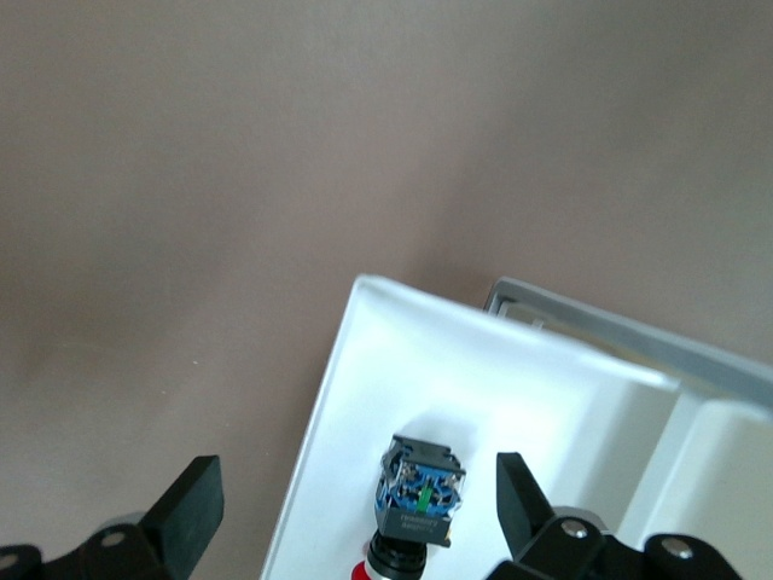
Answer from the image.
quick check: the button at pixel (418, 508) left or right of the tool tip
Use a full sentence.

To reach the button at pixel (418, 508), the hand has to go right.

How far does the hand need to go straight ahead to be even with the button at pixel (418, 508)? Use a full sentence.

Along the tool axis, the button at pixel (418, 508) sits beyond the tool tip by 51 mm.

Up or down, and how much, to bring the fingers in line with the button at pixel (418, 508) in the wrist camera picture? Use a full sentence.

The TCP, moving up or down in the tool frame to center on the button at pixel (418, 508), needs to go 49 mm down.

